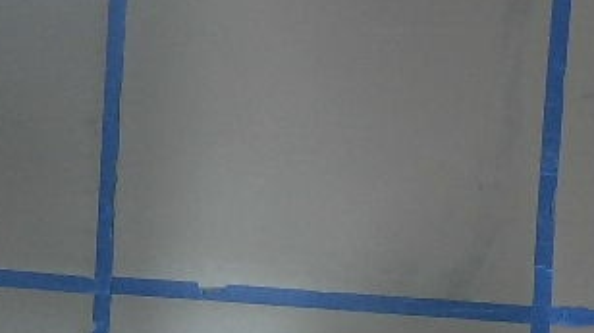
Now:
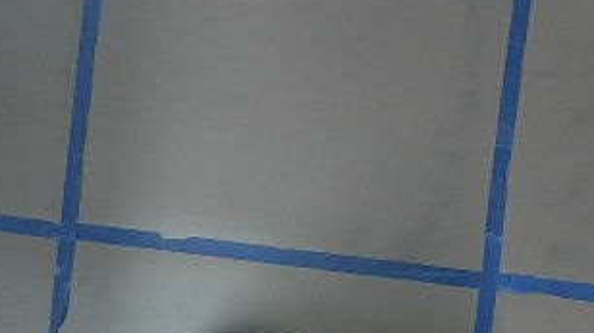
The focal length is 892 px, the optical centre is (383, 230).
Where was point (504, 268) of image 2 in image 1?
[556, 301]
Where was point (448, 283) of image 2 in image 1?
[498, 320]
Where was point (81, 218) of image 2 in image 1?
[116, 271]
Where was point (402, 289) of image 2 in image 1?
[450, 329]
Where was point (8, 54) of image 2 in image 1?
[32, 108]
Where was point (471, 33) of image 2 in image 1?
[508, 59]
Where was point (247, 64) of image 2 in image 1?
[277, 104]
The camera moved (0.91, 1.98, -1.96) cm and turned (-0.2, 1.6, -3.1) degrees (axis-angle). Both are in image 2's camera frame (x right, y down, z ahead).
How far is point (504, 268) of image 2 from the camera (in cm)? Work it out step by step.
Match in image 1: (556, 301)
Lens distortion: small
Without the rotation = (556, 301) rotated by (0.2, -1.6, 3.1) degrees = (526, 306)
Disparity in y = 306 − 268 = 38 px
Pixels from centre = 306 − 230 = 76 px
Depth = (focal length × move down − pixels from centre × move ahead) / disparity = (892 × 1.98 − 76 × (-1.96)) / 38 = (1766.16 − (-148.96)) / 38 = 1915.12 / 38 = 50.4 cm
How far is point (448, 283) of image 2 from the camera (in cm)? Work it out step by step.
Match in image 1: (498, 320)
Lens distortion: small
Without the rotation = (498, 320) rotated by (0.2, -1.6, 3.1) degrees = (468, 322)
Disparity in y = 322 − 283 = 39 px
Pixels from centre = 322 − 230 = 92 px
Depth = (focal length × move down − pixels from centre × move ahead) / disparity = (892 × 1.98 − 92 × (-1.96)) / 39 = (1766.16 − (-180.32)) / 39 = 1946.48 / 39 = 49.9 cm
